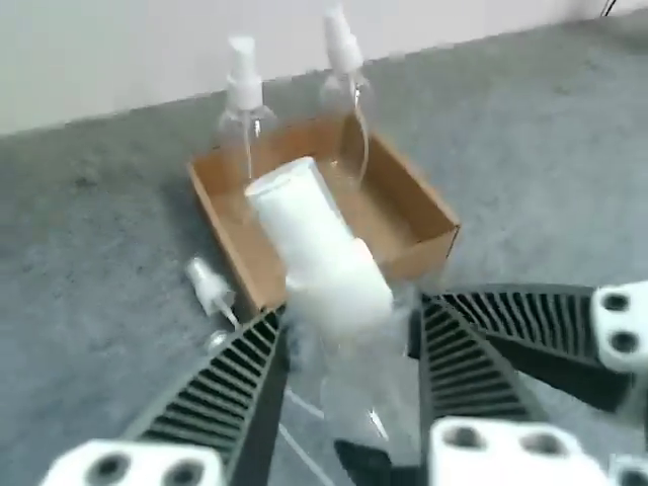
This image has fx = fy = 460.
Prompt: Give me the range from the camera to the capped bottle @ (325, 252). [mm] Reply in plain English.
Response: Looking through the camera, the capped bottle @ (325, 252) is about 118 millimetres away.

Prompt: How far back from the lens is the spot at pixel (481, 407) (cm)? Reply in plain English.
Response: The spot at pixel (481, 407) has a depth from the camera of 8.4 centimetres.

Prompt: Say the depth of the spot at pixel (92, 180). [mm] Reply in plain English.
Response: The depth of the spot at pixel (92, 180) is 379 millimetres.

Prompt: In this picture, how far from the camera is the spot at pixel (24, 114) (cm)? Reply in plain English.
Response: The camera is separated from the spot at pixel (24, 114) by 42.0 centimetres.

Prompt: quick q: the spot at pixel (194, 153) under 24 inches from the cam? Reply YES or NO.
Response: YES.

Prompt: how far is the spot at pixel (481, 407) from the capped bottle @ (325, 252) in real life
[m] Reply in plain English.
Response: A string stretched from the capped bottle @ (325, 252) to the spot at pixel (481, 407) would measure 0.053 metres.

